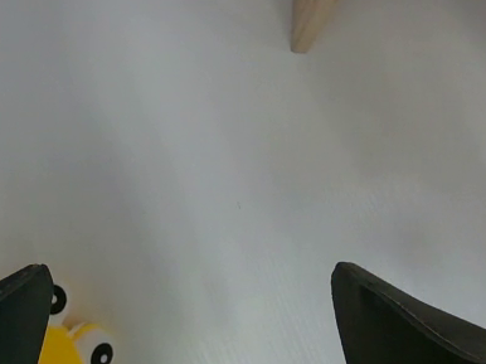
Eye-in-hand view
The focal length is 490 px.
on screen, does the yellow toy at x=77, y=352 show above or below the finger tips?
In the image, the yellow toy at x=77, y=352 is below the finger tips.
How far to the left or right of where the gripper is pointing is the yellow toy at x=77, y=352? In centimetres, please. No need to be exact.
For the yellow toy at x=77, y=352: 9 centimetres left.
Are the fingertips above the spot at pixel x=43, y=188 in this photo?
No.
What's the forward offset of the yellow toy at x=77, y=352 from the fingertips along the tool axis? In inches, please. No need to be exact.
3 inches more.
